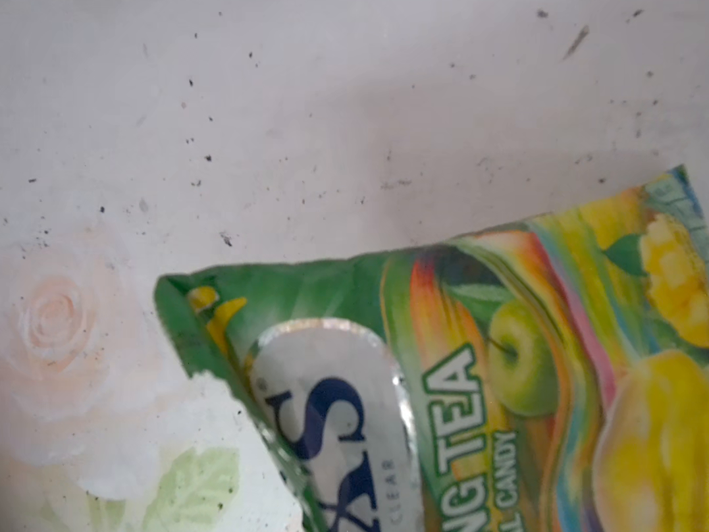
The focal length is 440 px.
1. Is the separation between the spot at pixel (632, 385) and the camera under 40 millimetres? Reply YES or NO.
NO.
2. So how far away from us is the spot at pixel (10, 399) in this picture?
It's 184 millimetres away.
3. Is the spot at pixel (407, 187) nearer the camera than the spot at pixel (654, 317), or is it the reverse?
Looks like the spot at pixel (654, 317).
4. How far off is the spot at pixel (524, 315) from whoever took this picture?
It's about 93 millimetres away.
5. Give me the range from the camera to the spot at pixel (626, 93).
About 153 millimetres from the camera.
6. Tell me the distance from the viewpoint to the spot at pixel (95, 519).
I'd estimate 172 millimetres.
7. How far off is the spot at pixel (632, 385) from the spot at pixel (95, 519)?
Estimated: 202 millimetres.
